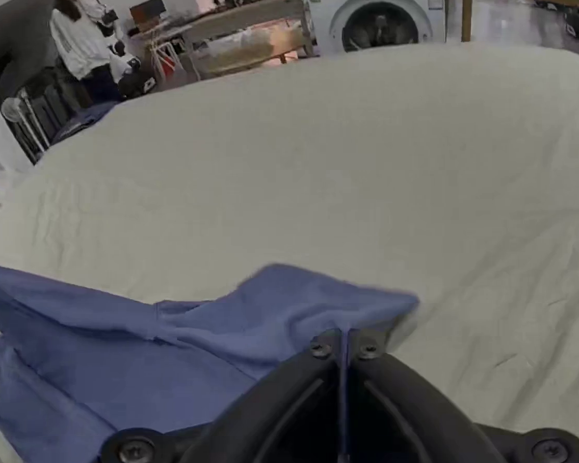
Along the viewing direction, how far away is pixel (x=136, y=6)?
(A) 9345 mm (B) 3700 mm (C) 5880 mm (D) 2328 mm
B
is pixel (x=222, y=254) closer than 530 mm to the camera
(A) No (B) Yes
B
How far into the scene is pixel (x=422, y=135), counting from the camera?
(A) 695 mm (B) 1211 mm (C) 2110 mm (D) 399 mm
D
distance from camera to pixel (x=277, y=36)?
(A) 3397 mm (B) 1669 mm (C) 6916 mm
B
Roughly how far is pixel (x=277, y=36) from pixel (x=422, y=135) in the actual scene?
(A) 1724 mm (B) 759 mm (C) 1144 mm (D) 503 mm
A
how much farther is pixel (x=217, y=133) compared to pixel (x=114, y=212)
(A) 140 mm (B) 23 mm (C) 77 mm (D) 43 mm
C
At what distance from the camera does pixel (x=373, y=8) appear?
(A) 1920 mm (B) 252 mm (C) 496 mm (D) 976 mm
D
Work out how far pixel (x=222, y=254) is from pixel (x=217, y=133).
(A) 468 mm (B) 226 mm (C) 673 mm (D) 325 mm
D
